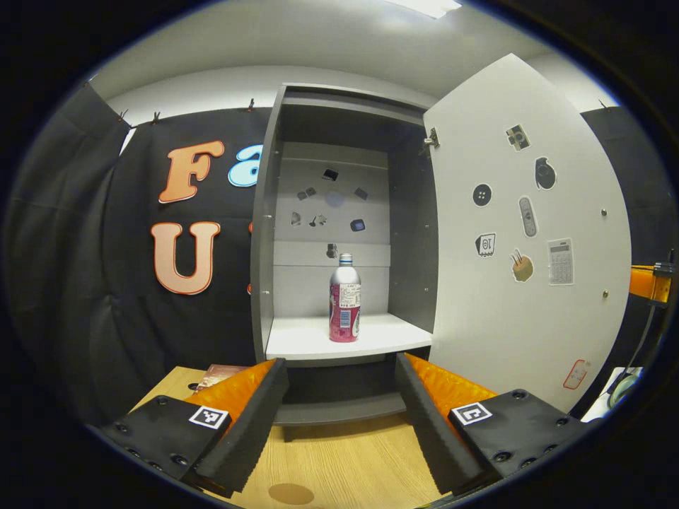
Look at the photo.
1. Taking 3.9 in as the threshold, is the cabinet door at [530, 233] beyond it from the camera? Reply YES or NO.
YES
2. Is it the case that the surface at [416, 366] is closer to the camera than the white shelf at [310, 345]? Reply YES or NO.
YES
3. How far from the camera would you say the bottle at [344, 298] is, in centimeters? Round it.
42 cm
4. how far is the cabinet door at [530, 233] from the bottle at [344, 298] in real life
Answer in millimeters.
341 mm
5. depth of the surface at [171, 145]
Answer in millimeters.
714 mm
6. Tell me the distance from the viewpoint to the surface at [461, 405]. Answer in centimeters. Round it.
7 cm
